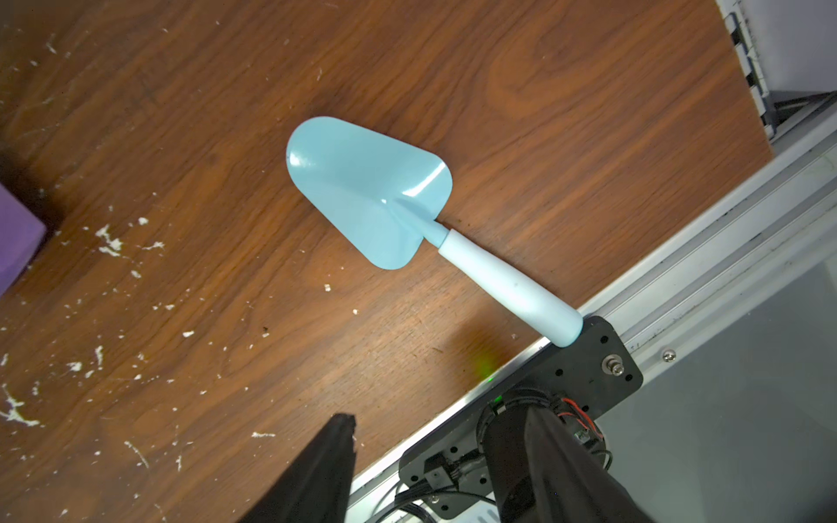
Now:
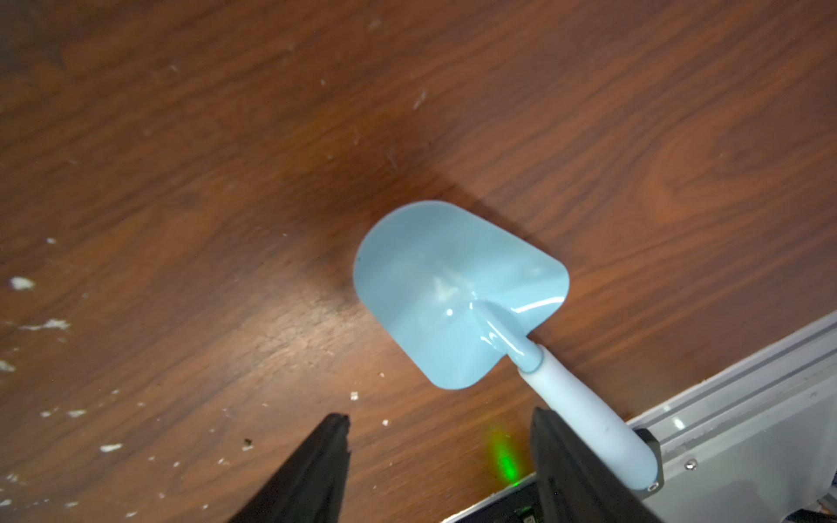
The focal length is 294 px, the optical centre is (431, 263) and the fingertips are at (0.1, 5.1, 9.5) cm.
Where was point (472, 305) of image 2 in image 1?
[385, 200]
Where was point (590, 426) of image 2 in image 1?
[499, 283]
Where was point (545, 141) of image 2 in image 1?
[404, 79]
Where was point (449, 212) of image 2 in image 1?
[336, 125]
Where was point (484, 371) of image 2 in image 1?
[412, 253]
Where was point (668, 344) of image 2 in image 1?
[582, 222]
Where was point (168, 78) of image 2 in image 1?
[197, 96]
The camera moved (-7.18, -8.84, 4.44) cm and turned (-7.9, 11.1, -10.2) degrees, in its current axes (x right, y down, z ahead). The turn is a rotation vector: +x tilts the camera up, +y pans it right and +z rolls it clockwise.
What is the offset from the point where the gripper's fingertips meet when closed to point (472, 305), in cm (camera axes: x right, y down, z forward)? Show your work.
Match in image 1: (385, 200)
Lens distortion: small
With the camera's turn undone = (385, 200) rotated by (7.9, -11.1, 10.2) degrees = (338, 139)
Shift in y = 139 - 305 = -166 px
Pixels from centre = 139 - 263 = -124 px
Depth = (focal length · move down - pixels from centre · move ahead) / shift = (294 · (-8.84) - (-124) · 4.44) / (-166) = (-2598.96 - (-550.56)) / (-166) = -2048.4 / (-166) = 12.3 cm
Right of the camera ≈ 1.7 cm
Down from the camera ≈ 1.6 cm
Offset = (right, down, depth) - fingertips = (1.7, 1.6, 12.3) - (0.1, 5.1, 9.5) = (1.6, -3.5, 2.8) cm
Between the fingers? no
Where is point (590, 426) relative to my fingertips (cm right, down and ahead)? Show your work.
Match in image 1: (499, 283)
Lens distortion: small
With the camera's turn undone = (499, 283) rotated by (7.9, -11.1, 10.2) degrees = (440, 249)
Shift in y = 249 - 426 = -177 px
Pixels from centre = 249 - 263 = -14 px
Depth = (focal length · move down - pixels from centre · move ahead) / shift = (294 · (-8.84) - (-14) · 4.44) / (-177) = (-2598.96 - (-62.16)) / (-177) = -2536.8 / (-177) = 14.3 cm
Right of the camera ≈ 7.7 cm
Down from the camera ≈ 7.4 cm
Offset = (right, down, depth) - fingertips = (7.7, 7.4, 14.3) - (0.1, 5.1, 9.5) = (7.6, 2.3, 4.8) cm
Between the fingers? no
